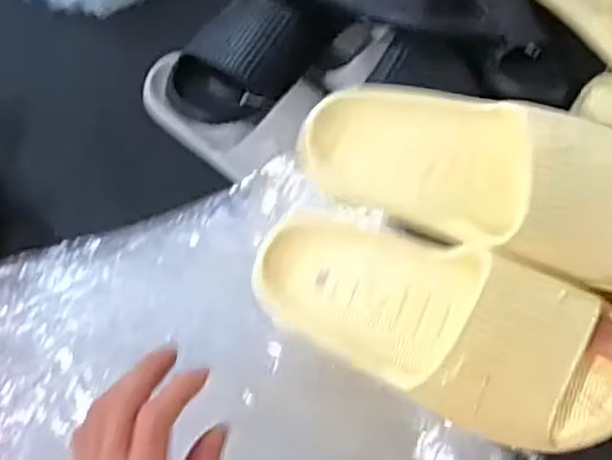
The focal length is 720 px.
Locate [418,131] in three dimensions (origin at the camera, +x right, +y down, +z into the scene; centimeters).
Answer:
(7.4, -6.5, 46.9)

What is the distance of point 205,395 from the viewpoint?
589 millimetres

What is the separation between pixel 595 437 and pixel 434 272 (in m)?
0.134

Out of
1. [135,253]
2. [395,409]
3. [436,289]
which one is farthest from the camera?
[135,253]

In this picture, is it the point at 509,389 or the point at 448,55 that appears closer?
the point at 509,389

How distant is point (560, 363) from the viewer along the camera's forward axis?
41.2cm

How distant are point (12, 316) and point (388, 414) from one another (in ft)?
1.037

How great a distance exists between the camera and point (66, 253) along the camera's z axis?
637 millimetres

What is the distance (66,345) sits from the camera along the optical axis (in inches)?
23.46

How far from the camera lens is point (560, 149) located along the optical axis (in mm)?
432

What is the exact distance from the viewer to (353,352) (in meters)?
0.479

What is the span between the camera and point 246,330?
0.604 m

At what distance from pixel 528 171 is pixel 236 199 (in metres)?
0.291

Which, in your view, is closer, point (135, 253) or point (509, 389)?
point (509, 389)

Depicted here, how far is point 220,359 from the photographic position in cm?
59.9

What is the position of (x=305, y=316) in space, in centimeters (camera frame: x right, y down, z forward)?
(0.0, 5.8, 48.6)

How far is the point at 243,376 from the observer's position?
0.593 metres

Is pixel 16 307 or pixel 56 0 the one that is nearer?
pixel 16 307

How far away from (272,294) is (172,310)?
0.158 m

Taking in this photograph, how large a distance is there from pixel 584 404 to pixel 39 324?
42.0cm

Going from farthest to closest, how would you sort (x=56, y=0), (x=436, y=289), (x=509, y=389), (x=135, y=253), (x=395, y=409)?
(x=56, y=0) → (x=135, y=253) → (x=395, y=409) → (x=436, y=289) → (x=509, y=389)

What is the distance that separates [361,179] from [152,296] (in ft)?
0.766

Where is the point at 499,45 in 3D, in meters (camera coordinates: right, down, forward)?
(0.182, -0.173, 0.666)
